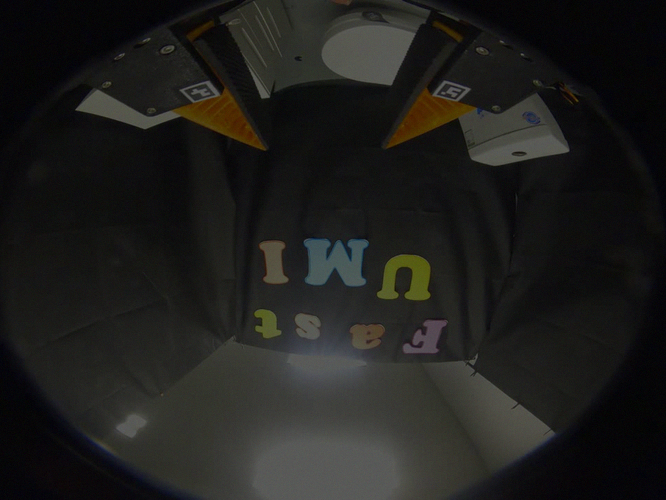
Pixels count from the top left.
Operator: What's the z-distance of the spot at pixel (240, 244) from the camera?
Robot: 118 centimeters
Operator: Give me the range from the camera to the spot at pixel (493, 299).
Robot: 115 centimeters
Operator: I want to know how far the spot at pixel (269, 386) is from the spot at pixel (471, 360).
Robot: 238 centimeters
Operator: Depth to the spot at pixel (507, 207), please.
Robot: 97 centimeters
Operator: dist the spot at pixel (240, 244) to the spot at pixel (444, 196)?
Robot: 114 centimeters
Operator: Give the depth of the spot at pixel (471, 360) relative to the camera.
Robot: 135 centimeters
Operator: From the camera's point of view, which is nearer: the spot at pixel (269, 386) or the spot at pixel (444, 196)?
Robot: the spot at pixel (444, 196)
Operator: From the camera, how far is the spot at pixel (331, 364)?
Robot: 296 centimeters
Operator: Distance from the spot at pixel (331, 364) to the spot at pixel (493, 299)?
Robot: 260 centimeters
